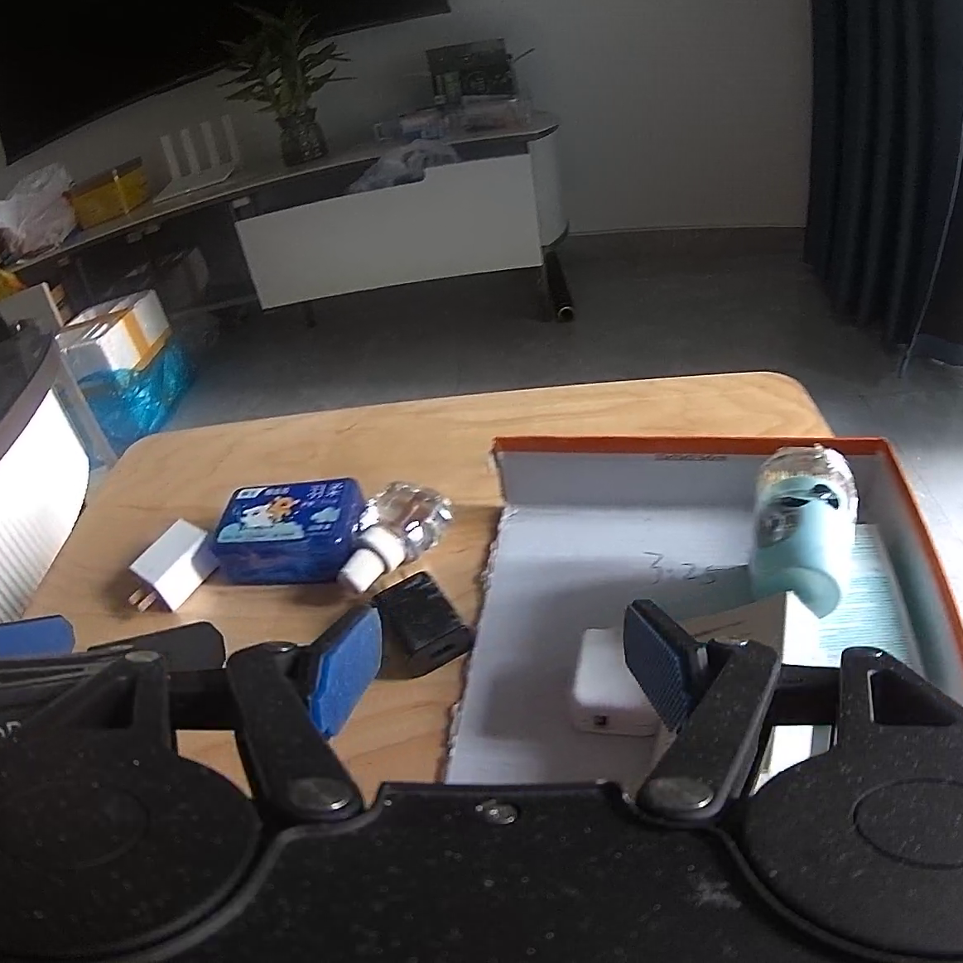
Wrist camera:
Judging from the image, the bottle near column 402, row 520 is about 7.1 cm long.
